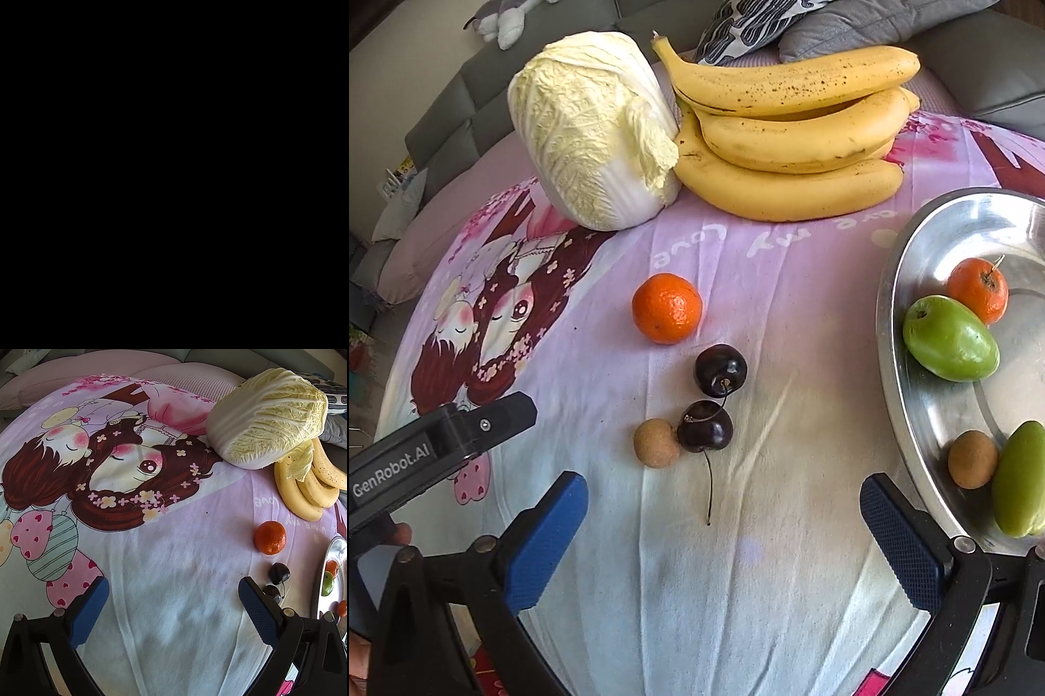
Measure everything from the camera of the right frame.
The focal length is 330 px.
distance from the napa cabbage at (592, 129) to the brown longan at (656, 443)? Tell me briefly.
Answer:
Looks like 180 millimeters.
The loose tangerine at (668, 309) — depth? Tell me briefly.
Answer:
Depth: 170 millimeters.
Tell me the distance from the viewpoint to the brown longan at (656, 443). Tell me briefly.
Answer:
About 152 millimeters from the camera.
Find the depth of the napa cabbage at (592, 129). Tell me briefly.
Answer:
Roughly 155 millimeters from the viewpoint.
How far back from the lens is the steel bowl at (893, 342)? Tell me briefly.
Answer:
121 millimeters or so.
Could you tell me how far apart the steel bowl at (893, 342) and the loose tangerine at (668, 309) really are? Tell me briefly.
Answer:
Somewhere around 110 millimeters.
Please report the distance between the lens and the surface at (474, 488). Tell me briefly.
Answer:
It's roughly 204 millimeters from the lens.
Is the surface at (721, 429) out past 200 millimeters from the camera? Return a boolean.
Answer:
false
